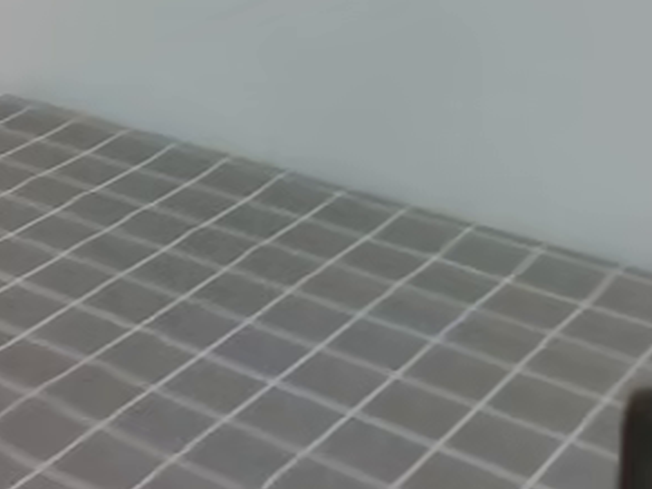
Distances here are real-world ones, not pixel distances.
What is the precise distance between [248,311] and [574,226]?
0.20 meters

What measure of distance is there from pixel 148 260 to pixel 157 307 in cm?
5.8

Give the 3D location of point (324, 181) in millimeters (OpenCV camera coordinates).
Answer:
(-1, -42, 899)

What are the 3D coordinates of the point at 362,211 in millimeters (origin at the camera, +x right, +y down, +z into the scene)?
(23, -21, 860)

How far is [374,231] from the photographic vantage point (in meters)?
0.83

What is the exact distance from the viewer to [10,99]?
104.8cm

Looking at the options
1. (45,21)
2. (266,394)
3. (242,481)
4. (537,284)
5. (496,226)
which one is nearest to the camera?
(242,481)

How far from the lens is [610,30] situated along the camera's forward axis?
0.73m

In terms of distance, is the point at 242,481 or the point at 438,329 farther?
the point at 438,329

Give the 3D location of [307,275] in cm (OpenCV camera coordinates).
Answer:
(-1.1, 1.8, 78.4)

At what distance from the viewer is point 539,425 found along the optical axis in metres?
0.65

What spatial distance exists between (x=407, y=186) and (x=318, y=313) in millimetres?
149

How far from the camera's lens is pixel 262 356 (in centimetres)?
70.7

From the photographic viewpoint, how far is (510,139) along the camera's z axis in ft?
2.63

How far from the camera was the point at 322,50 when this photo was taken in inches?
33.67

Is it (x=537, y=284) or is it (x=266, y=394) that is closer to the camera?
(x=266, y=394)

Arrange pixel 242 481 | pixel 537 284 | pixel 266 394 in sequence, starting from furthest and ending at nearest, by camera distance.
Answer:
pixel 537 284, pixel 266 394, pixel 242 481

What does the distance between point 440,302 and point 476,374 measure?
7.3 centimetres

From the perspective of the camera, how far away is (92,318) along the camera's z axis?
74.7 cm

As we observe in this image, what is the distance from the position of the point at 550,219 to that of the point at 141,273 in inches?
9.57

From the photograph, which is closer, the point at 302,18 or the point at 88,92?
the point at 302,18

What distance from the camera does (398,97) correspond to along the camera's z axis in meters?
0.83

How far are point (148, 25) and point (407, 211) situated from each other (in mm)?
232
